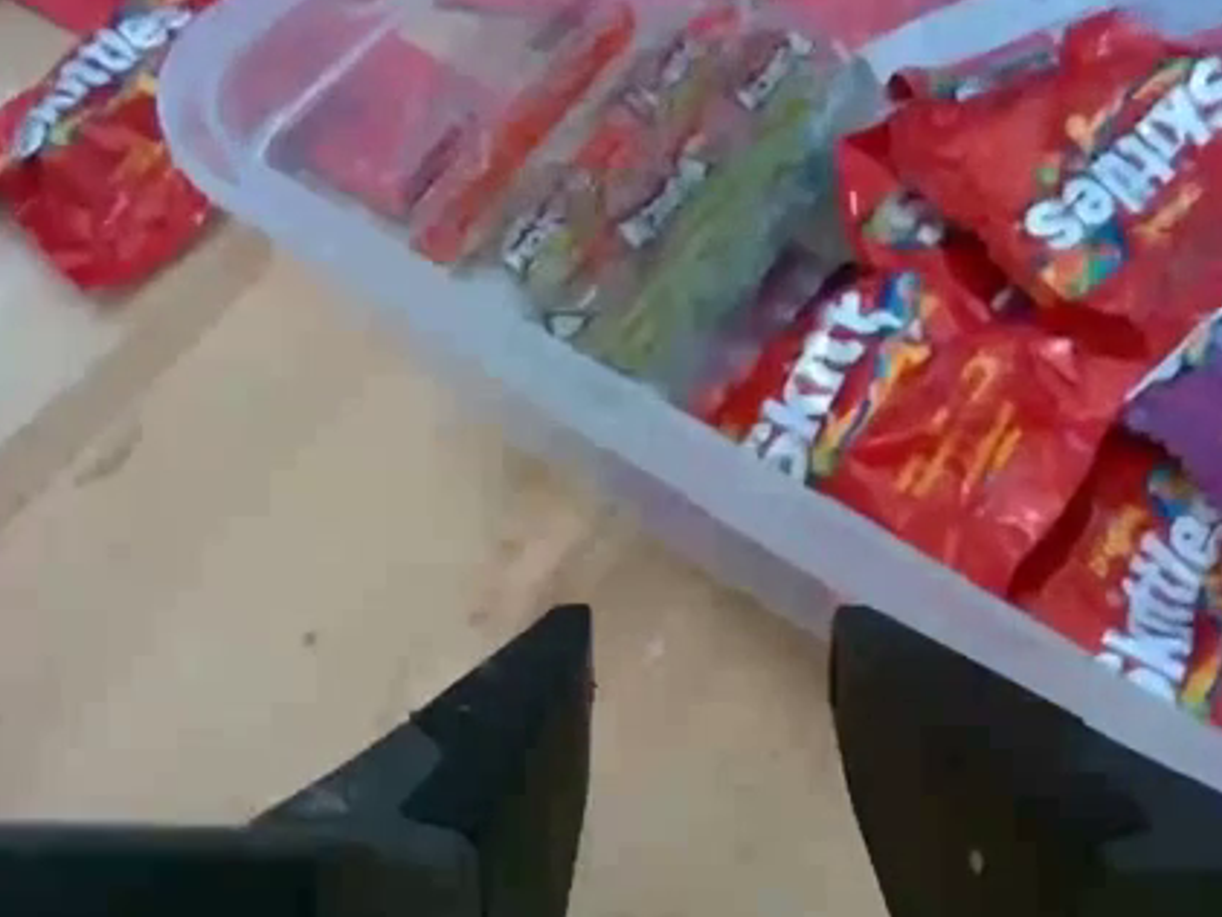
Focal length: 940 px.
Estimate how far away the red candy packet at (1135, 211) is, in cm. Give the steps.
True span ≈ 5.9 cm
Endpoints: (1030, 76), (1215, 314)
Span in the image = √((1215 - 1030)² + (314 - 76)²) = 301 px
Distance = focal length · true span / span in the image = 940 · 5.9 / 301 = 18.4 cm
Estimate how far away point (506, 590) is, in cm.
18.4
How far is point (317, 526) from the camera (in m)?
0.188
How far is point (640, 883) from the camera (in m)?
0.162
